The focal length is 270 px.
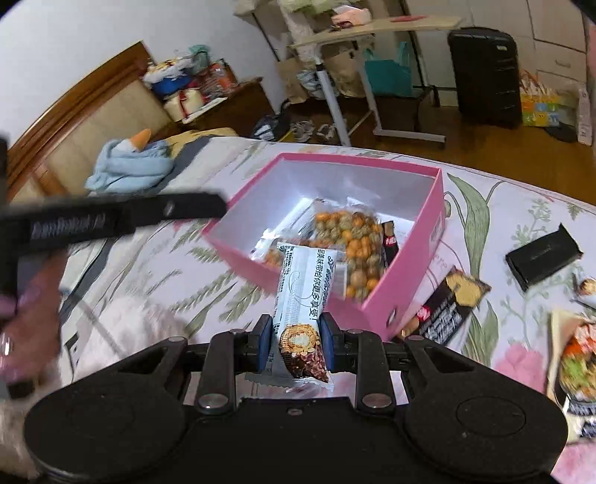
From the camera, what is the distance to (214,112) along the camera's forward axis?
1.14 m

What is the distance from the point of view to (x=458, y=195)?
0.38 m

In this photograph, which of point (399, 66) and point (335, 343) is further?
point (399, 66)

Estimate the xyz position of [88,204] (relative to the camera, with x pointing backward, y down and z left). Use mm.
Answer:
(-90, -22, 84)

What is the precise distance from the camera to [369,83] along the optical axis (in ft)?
3.59

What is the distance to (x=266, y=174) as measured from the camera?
0.46 meters

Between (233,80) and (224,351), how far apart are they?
1.50 metres

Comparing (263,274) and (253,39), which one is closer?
(263,274)

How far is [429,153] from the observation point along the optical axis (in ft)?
3.70

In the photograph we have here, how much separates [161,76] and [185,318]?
47.41 inches

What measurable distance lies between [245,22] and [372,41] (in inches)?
32.99

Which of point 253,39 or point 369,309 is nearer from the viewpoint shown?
point 369,309

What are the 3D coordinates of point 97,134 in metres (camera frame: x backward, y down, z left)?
(-0.974, -0.588, 0.926)

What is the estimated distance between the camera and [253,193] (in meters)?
0.46

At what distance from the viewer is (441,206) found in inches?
12.38

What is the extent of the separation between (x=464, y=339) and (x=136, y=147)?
1.19 meters

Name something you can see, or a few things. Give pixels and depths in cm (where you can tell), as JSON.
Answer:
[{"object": "black cracker packet", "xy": [447, 305], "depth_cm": 27.8}, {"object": "noodle packet", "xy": [577, 357]}, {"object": "pink box", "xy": [417, 283], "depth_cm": 31.7}, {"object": "white snack bar", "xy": [304, 298], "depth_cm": 14.0}, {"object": "black wrapper", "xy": [544, 256]}, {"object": "blue cloth", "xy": [126, 164], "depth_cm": 87.4}]

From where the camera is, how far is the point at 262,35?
1.44 metres
